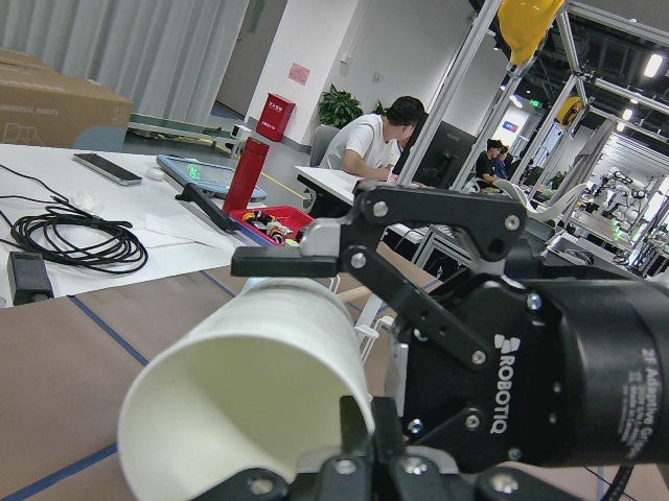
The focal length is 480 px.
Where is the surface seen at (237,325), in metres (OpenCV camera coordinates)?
(-0.031, 0.023, 0.151)

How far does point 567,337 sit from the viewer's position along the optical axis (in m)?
0.172

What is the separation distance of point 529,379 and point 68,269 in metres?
0.822

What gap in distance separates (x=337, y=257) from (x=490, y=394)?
0.081 metres

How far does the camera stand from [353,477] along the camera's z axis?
0.109 metres

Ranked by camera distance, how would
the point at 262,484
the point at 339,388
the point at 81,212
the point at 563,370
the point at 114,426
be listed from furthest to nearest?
the point at 81,212 > the point at 114,426 > the point at 339,388 > the point at 563,370 > the point at 262,484

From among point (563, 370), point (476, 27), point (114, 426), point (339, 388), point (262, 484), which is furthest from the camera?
point (476, 27)

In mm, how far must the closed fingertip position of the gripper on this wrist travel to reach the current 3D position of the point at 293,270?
60

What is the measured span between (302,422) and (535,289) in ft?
0.356

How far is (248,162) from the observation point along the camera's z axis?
4.189ft

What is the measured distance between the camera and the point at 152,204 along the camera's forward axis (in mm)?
1194

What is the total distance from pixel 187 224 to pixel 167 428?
41.62 inches

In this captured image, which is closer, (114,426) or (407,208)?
(407,208)

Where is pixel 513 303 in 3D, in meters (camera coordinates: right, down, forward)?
(0.067, 0.019, 0.184)

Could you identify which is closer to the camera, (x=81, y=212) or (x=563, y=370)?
(x=563, y=370)

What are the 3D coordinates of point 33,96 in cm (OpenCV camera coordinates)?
(-157.4, -81.1, 250.7)

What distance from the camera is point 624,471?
0.242 m

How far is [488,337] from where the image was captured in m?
0.186

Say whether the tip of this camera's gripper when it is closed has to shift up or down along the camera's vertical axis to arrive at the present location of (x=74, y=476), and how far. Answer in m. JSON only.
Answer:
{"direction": "down", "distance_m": 0.141}

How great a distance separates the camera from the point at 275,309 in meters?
0.170

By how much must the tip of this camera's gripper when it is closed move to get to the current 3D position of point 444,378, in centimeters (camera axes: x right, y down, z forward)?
(2.9, -0.9, 2.6)

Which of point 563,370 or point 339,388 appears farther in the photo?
point 339,388

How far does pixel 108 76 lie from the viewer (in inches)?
146.36

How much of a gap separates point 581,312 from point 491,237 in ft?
0.137

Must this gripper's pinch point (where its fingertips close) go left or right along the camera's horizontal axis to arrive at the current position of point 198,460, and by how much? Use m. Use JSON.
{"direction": "left", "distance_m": 0.062}

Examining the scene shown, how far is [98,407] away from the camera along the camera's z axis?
0.503m

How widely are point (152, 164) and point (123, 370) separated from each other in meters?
1.004
